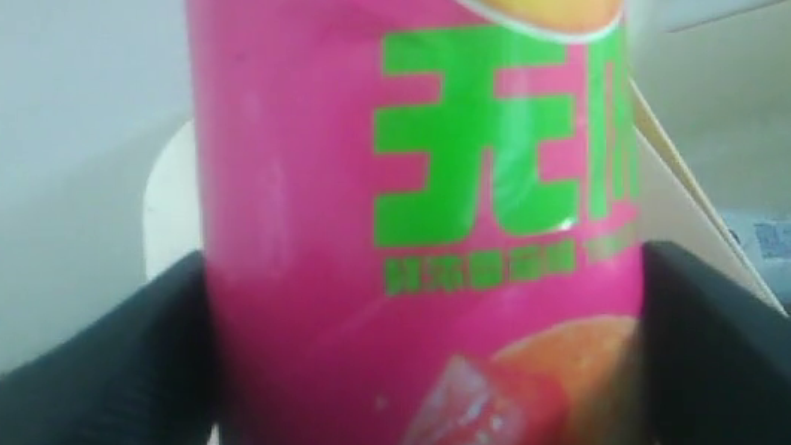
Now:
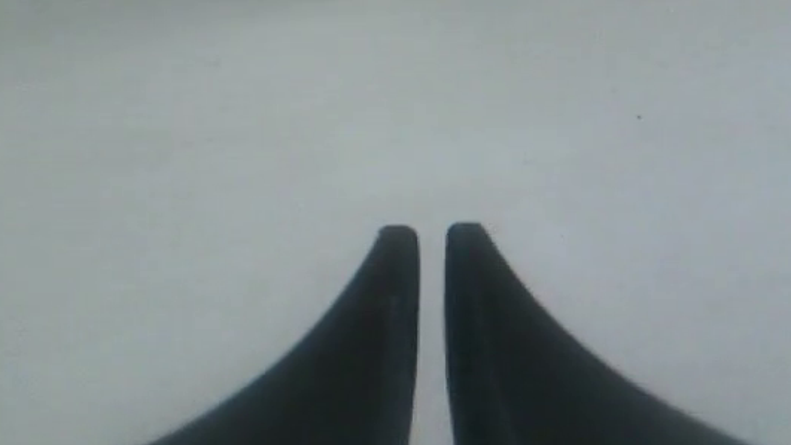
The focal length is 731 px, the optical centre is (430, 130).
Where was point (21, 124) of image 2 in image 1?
out of view
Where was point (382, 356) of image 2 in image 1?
on the gripper
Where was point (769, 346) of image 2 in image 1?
out of view
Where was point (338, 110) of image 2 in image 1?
out of view
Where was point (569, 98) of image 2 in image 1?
out of view
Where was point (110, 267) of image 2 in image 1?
out of view
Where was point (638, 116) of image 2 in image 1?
out of view
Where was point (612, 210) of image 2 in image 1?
out of view
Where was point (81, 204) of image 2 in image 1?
out of view
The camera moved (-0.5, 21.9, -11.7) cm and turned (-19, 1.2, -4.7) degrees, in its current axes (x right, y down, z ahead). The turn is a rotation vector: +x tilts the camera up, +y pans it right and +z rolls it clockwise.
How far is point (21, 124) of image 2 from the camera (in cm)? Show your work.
Match in image 1: out of view, so can't triangulate
Depth by eye ~ 44.9 cm
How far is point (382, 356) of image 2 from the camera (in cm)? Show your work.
Match in image 1: it moves with the camera, so can't triangulate
Depth by eye ~ 8.1 cm
